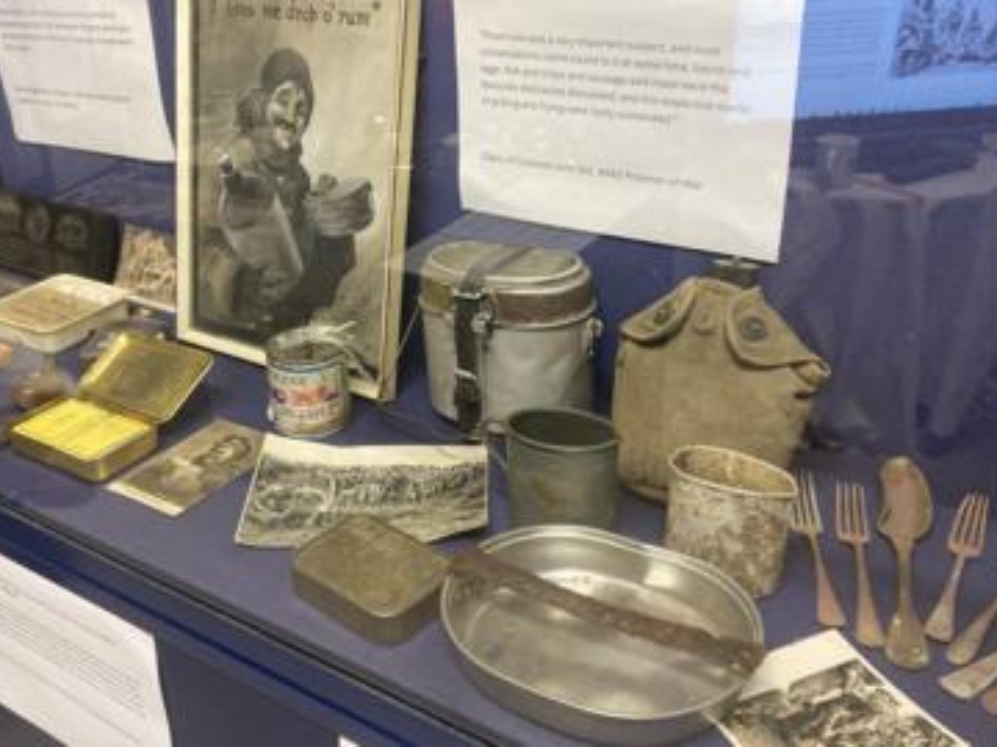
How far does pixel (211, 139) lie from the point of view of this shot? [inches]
38.1 inches
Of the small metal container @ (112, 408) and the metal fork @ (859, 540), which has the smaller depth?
the metal fork
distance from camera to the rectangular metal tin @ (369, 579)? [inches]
28.7 inches
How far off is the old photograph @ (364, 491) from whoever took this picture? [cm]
82.4 centimeters
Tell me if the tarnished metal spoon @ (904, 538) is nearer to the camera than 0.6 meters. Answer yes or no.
no
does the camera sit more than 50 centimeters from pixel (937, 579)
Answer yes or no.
yes
